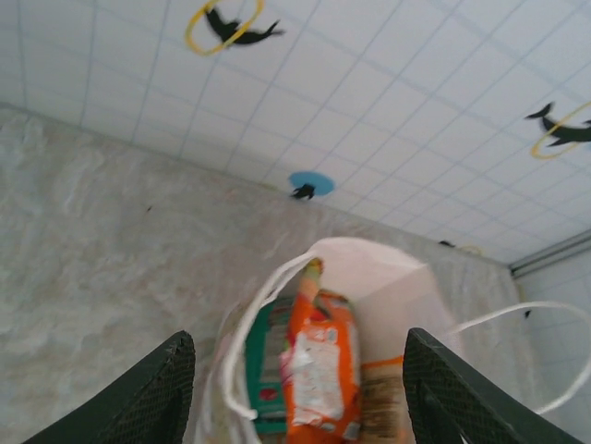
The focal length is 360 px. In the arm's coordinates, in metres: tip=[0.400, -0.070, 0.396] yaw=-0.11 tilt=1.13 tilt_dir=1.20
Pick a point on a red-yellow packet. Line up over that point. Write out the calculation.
Red-yellow packet: pixel (320, 356)
Spot straight below the gripper: (124, 432)
Offset right in the image ≈ 0.124 m
Offset up in the image ≈ 0.051 m
Image right, in the arm's axes = (cos(yaw), sin(yaw)) = (cos(-0.11), sin(-0.11)) = (0.994, -0.110)
Image up, in the arm's axes = (-sin(yaw), cos(yaw)) = (0.110, 0.994)
Move = offset right · image right + offset up · image up = 0.124 · (0.994, -0.110) + 0.051 · (0.110, 0.994) = (0.129, 0.037) m
Target = tip + move = (0.400, -0.070) + (0.129, 0.037) = (0.529, -0.033) m
Distance to move = √(0.129² + 0.037²) = 0.134 m
Lined up to begin with (within 0.02 m)? 0.134 ≥ 0.02, so no
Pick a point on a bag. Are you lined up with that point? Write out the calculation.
Bag: pixel (391, 289)
Spot straight below the gripper: (124, 432)
Offset right in the image ≈ 0.200 m
Offset up in the image ≈ 0.122 m
Image right, in the arm's axes = (cos(yaw), sin(yaw)) = (cos(-0.11), sin(-0.11)) = (0.994, -0.110)
Image up, in the arm's axes = (-sin(yaw), cos(yaw)) = (0.110, 0.994)
Move = offset right · image right + offset up · image up = 0.200 · (0.994, -0.110) + 0.122 · (0.110, 0.994) = (0.212, 0.099) m
Target = tip + move = (0.400, -0.070) + (0.212, 0.099) = (0.612, 0.029) m
Distance to move = √(0.212² + 0.099²) = 0.234 m
Lined up (within 0.02 m)? 0.234 ≥ 0.02, so no
